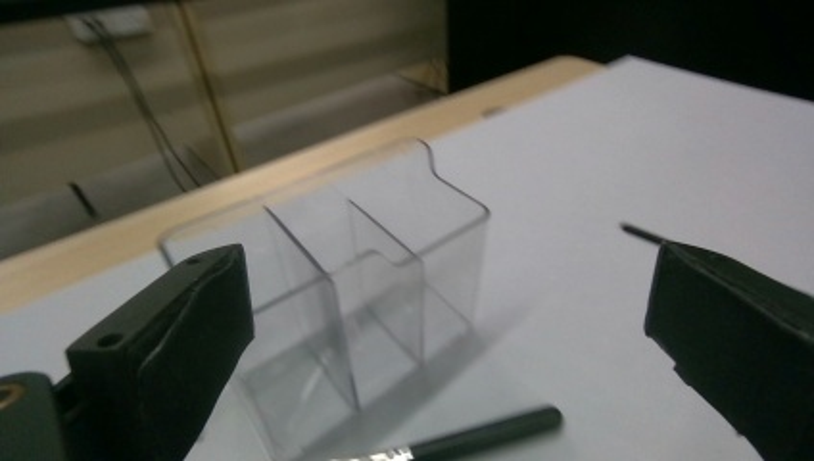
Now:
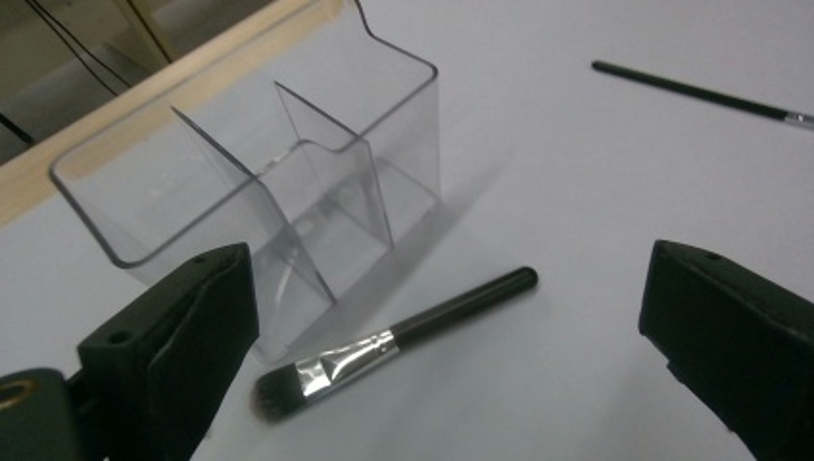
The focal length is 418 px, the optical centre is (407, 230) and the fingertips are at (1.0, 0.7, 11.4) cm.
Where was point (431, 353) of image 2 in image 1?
out of view
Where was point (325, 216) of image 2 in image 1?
[359, 324]
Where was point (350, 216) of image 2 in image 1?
[385, 327]
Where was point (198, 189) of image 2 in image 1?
[261, 279]
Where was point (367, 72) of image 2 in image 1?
[427, 203]
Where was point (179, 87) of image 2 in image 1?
[278, 192]
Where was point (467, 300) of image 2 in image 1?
[491, 432]
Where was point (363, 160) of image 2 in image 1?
[415, 277]
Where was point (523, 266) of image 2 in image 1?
[547, 403]
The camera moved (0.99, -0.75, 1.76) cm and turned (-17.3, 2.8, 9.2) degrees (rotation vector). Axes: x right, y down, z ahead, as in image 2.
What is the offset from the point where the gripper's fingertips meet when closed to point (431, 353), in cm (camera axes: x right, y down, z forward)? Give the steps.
In image 1: out of view, so can't triangulate
Depth by eye ≈ 19.2 cm
Right of the camera = (x − centre x) × depth ÷ focal length = (431 − 407) × 19.2 ÷ 418 = 1.1 cm
Down from the camera = (y − centre y) × depth ÷ focal length = (353 − 230) × 19.2 ÷ 418 = 5.6 cm
From the fingertips = (right, down, depth) − fingertips = (1.1, 5.6, 19.2) − (1.0, 0.7, 11.4) = (0.1, 4.9, 7.8) cm
Is that point where the fingertips would close? no
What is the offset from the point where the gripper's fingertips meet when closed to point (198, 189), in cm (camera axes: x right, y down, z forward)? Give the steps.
In image 1: (261, 279)
Lens distortion: small
Without the rotation = (261, 279) rotated by (17.3, -2.8, -9.2) degrees = (237, 177)
Parallax in x = 237 − 198 = 39 px
Pixels from centre = 237 − 407 = -170 px
Depth = (focal length × move right − pixels from centre × move ahead) ÷ parallax = (418 × 0.99 − (-170) × 1.76) ÷ 39 = (413.82 − (-299.2)) ÷ 39 = 713.02 ÷ 39 = 18.3 cm
Right of the camera = (x − centre x) × depth ÷ focal length = (198 − 407) × 18.3 ÷ 418 = -9.2 cm
Down from the camera = (y − centre y) × depth ÷ focal length = (189 − 230) × 18.3 ÷ 418 = -1.8 cm
From the fingertips = (right, down, depth) − fingertips = (-9.2, -1.8, 18.3) − (1.0, 0.7, 11.4) = (-10.2, -2.5, 6.9) cm
Is that point where the fingertips would close? no
